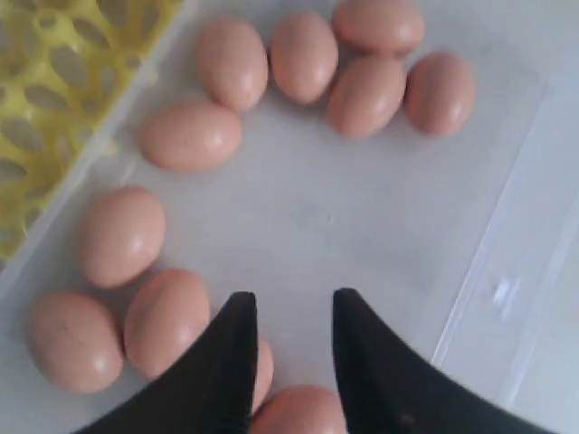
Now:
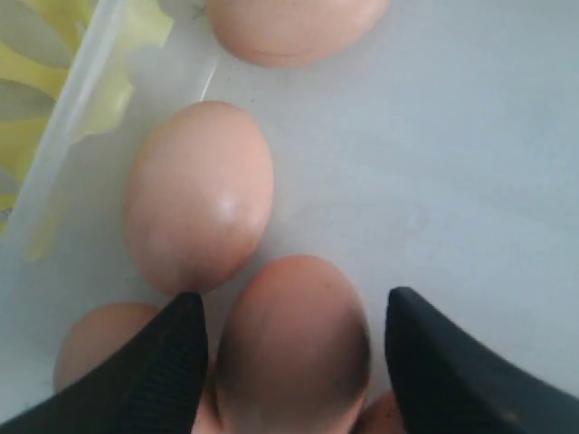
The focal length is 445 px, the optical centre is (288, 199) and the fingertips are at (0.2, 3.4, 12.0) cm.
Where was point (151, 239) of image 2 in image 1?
[94, 257]
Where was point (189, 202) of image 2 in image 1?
[117, 240]
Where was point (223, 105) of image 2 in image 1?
[140, 190]
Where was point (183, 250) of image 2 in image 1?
[111, 264]
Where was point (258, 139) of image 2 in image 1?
[158, 208]
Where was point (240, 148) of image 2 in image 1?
[148, 213]
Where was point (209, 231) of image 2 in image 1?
[126, 254]
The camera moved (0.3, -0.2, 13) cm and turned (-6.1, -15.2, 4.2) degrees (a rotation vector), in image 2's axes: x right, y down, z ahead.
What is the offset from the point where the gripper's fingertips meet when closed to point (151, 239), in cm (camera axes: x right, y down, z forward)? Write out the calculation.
In image 1: (94, 257)
Lens distortion: small
Corrected for the turn = (94, 257) rotated by (6.1, 15.2, -4.2) degrees = (226, 215)
Disparity in x = 226 - 151 = 75 px
Pixels from centre = 226 - 288 = -62 px
Depth = (focal length * move right - pixels from centre * move ahead) / disparity = (445 * 0.3 - (-62) * 13) / 75 = (133.5 - (-806)) / 75 = 939.5 / 75 = 12.5 cm
Right of the camera = (x - centre x) * depth / focal length = (151 - 288) * 12.5 / 445 = -3.8 cm
Down from the camera = (y - centre y) * depth / focal length = (239 - 199) * 12.5 / 445 = 1.1 cm
From the fingertips = (right, down, depth) - fingertips = (-3.8, 1.1, 12.5) - (0.2, 3.4, 12.0) = (-4.0, -2.3, 0.5) cm
Would the fingertips close on that exact spot? no
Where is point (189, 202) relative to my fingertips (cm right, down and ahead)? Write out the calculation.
In image 1: (117, 240)
Lens distortion: small
Corrected for the turn = (117, 240) rotated by (6.1, 15.2, -4.2) degrees = (245, 199)
Disparity in x = 245 - 189 = 56 px
Pixels from centre = 245 - 288 = -43 px
Depth = (focal length * move right - pixels from centre * move ahead) / disparity = (445 * 0.3 - (-43) * 13) / 56 = (133.5 - (-559)) / 56 = 692.5 / 56 = 12.4 cm
Right of the camera = (x - centre x) * depth / focal length = (189 - 288) * 12.4 / 445 = -2.8 cm
Down from the camera = (y - centre y) * depth / focal length = (202 - 199) * 12.4 / 445 = 0.1 cm
From the fingertips = (right, down, depth) - fingertips = (-2.8, 0.1, 12.4) - (0.2, 3.4, 12.0) = (-3.0, -3.3, 0.4) cm
Would the fingertips close on that exact spot? no
